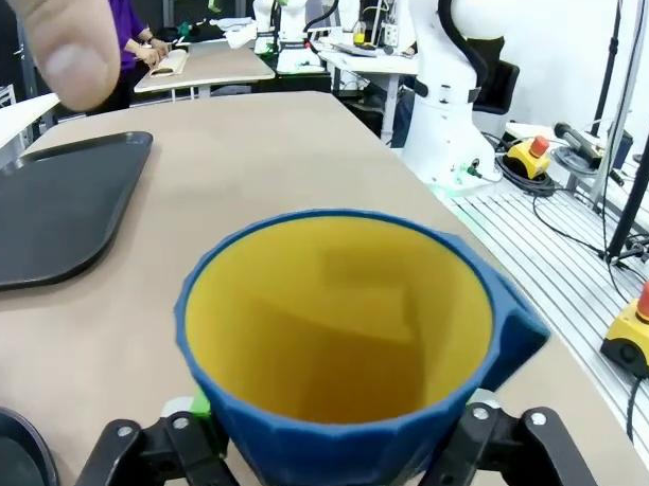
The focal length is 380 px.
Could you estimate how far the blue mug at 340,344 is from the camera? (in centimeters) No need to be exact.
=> Approximately 14cm.
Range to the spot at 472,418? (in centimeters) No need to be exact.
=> Maybe 9cm.
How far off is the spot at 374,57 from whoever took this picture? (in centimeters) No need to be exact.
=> Looks like 190cm.
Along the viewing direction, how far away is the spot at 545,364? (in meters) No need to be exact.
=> It's about 0.21m away.
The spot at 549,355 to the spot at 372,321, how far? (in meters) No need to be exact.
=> Best guess: 0.16m.
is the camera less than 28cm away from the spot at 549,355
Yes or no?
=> yes
